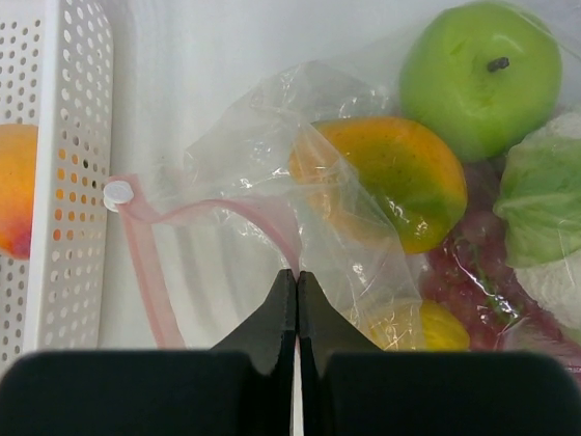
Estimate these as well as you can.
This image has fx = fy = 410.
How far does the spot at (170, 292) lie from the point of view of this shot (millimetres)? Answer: Somewhere near 284 mm.
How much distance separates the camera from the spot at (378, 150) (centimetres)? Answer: Somewhere near 20.6 cm.
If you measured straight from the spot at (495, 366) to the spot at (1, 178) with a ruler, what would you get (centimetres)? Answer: I get 26.2 cm.
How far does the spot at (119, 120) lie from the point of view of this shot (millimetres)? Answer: Maybe 304 mm.
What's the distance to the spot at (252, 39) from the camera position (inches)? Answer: It's roughly 11.4 in from the lens.
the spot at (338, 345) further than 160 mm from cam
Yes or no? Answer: no
